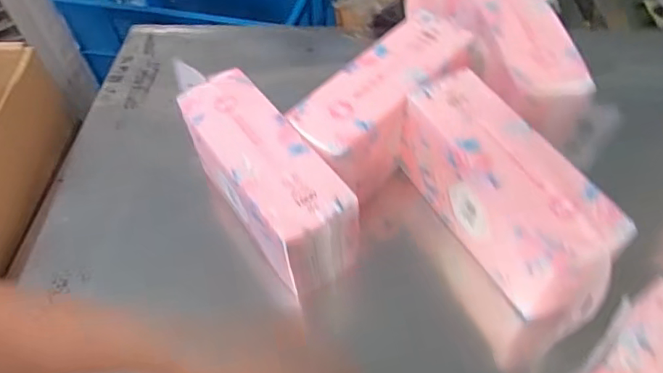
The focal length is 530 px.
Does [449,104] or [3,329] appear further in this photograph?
[449,104]

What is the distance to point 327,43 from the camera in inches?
34.27

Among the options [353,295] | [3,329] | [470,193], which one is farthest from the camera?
[353,295]

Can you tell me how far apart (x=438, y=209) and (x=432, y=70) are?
0.541 feet

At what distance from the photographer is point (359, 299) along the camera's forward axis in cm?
79.6

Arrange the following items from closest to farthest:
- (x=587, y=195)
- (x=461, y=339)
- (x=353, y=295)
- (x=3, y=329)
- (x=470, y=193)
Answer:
(x=3, y=329) → (x=587, y=195) → (x=470, y=193) → (x=461, y=339) → (x=353, y=295)

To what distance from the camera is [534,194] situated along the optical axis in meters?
0.519

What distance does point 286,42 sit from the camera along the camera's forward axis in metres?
0.878

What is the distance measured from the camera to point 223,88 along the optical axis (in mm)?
625

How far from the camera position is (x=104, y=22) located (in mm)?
1523

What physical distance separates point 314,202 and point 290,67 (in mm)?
421

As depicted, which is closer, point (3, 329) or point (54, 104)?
point (3, 329)

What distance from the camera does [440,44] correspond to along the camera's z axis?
2.123ft

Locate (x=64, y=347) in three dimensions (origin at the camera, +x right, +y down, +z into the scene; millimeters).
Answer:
(-184, 112, 369)

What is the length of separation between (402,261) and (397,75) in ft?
0.984

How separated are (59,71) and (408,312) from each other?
2.788 ft

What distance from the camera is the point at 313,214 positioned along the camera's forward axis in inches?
20.33

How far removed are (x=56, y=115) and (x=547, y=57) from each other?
699 millimetres

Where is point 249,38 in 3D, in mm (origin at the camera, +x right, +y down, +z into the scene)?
(-136, -243, 879)

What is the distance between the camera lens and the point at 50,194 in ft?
2.296

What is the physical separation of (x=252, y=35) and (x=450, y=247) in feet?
1.530

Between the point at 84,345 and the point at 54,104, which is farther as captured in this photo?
the point at 54,104

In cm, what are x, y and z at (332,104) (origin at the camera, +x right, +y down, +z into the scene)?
(0.1, -9.2, 60.4)
